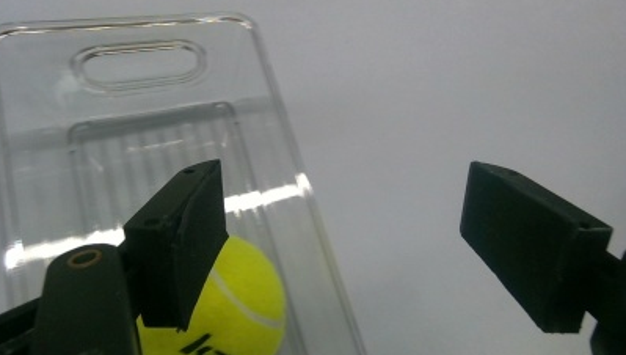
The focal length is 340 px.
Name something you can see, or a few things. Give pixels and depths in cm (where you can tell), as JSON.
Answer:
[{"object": "tray", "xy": [157, 107], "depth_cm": 20.6}, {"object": "ball", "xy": [234, 302]}]

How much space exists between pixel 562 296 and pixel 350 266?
0.144m

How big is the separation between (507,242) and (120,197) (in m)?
0.185

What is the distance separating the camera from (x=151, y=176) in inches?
7.63

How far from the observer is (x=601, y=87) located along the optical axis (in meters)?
0.332

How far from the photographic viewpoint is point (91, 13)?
0.699 feet

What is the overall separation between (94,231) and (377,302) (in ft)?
0.541

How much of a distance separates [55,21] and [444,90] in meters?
0.274

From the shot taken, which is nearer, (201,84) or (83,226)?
(83,226)

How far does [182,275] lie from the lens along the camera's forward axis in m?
0.071

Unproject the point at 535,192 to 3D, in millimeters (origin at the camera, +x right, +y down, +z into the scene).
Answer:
(53, 4, 82)

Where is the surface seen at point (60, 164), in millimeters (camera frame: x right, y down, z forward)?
(-138, -7, 183)

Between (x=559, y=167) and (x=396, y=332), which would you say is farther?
(x=559, y=167)

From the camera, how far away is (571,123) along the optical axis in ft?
1.003

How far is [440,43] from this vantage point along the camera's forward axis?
0.289m

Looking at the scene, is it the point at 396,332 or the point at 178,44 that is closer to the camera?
the point at 178,44

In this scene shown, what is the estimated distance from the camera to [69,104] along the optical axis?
0.607 ft

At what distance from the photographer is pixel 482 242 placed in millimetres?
97
